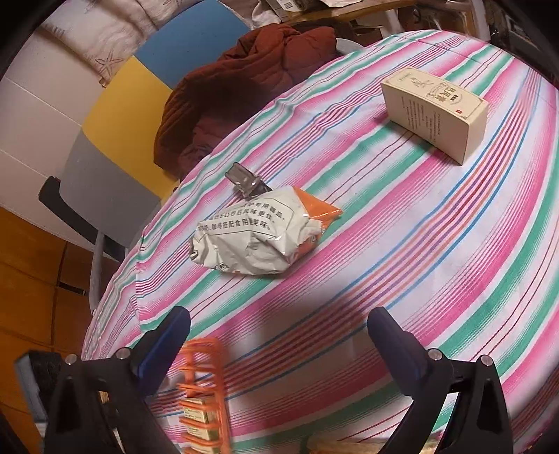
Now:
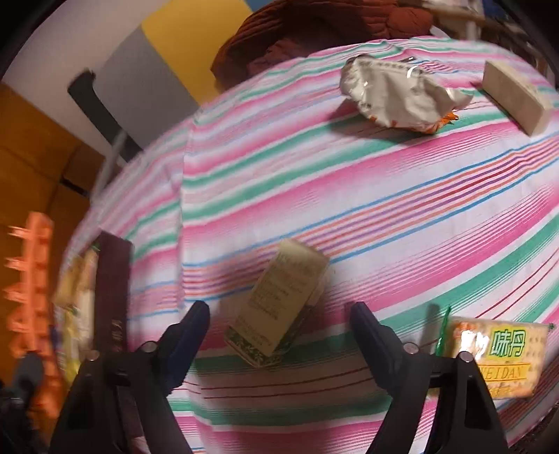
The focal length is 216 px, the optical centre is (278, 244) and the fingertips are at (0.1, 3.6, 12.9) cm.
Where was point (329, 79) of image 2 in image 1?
[225, 190]
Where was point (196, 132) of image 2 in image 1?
[141, 271]
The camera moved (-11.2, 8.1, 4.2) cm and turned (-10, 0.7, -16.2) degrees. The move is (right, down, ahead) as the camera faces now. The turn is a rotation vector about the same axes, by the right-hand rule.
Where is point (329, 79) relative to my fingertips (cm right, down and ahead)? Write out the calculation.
Same point in image 1: (225, 190)
Lens distortion: too large to triangulate
Depth ≈ 20.9 cm
Right of the camera ≈ 6.6 cm
Down from the camera ≈ -21.2 cm
Offset = (right, down, depth) - fingertips = (6.6, -21.2, 20.9) - (0.1, 3.6, 12.9) = (6.5, -24.8, 8.0) cm
Between the fingers? no
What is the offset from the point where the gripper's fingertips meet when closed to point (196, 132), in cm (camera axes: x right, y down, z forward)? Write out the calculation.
Same point in image 1: (141, 271)
Lens distortion: too large to triangulate
Depth ≈ 25.5 cm
Right of the camera ≈ -11.3 cm
Down from the camera ≈ -15.7 cm
Offset = (right, down, depth) - fingertips = (-11.3, -15.7, 25.5) - (0.1, 3.6, 12.9) = (-11.4, -19.3, 12.6) cm
Between the fingers? no
